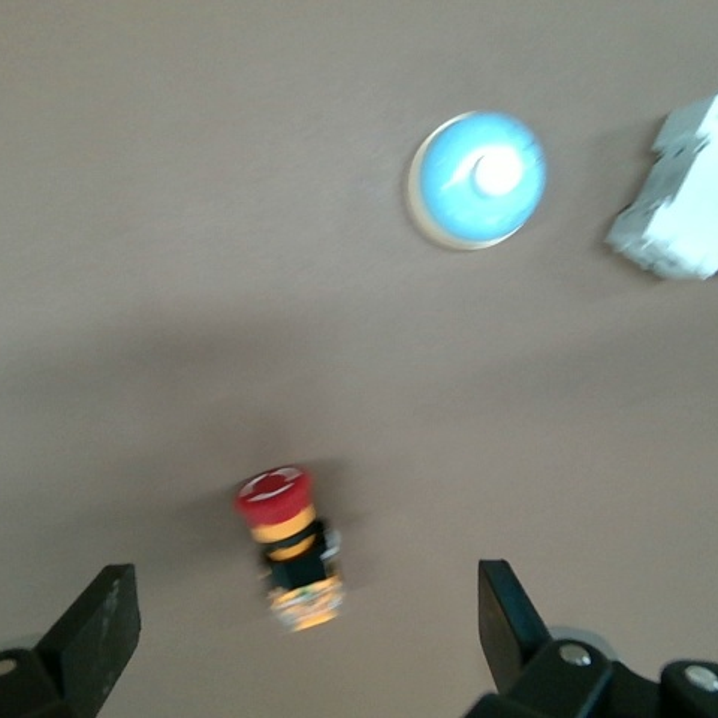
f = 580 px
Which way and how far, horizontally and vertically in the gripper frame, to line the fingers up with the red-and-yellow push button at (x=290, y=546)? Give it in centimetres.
Go 1.5 cm to the left and 4.6 cm down.
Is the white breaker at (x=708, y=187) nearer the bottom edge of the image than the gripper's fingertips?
No.
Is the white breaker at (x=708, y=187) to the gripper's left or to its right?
Right.
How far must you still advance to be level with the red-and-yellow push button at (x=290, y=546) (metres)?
0.118 m in the pointing direction.
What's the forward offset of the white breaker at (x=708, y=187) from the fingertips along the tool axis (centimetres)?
12.2 cm along the approach axis.
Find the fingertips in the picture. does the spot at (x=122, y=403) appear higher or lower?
The spot at (x=122, y=403) is higher in the picture.
